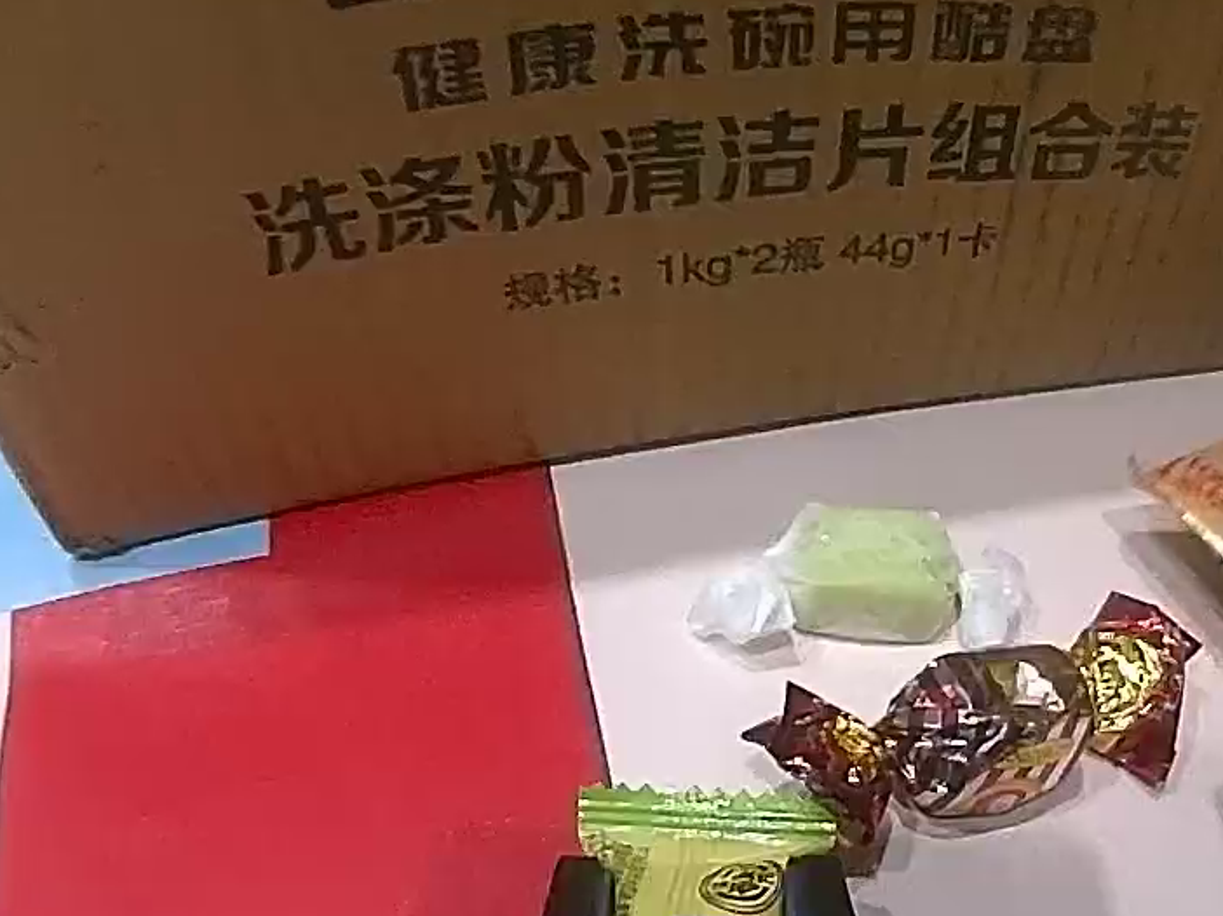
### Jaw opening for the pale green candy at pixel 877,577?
19 millimetres.

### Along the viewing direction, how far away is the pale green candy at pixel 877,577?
150 millimetres.

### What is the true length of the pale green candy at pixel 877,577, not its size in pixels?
27 millimetres.

